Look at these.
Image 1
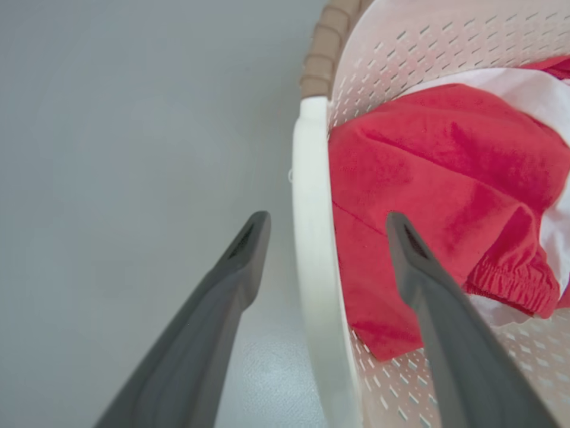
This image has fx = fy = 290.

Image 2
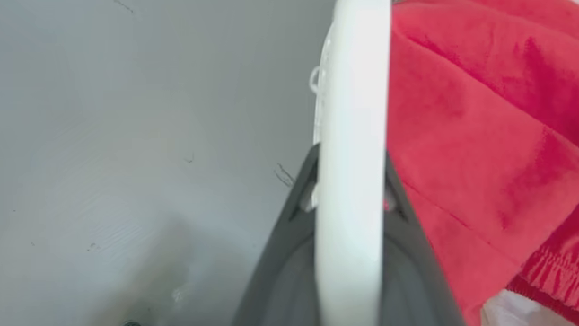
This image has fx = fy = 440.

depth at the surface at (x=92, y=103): 363 mm
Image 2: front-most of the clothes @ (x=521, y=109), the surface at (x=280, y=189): the clothes @ (x=521, y=109)
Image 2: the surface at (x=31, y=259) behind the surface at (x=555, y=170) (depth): 236 mm
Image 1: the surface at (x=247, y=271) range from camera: 84 mm
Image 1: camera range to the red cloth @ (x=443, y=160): 143 mm
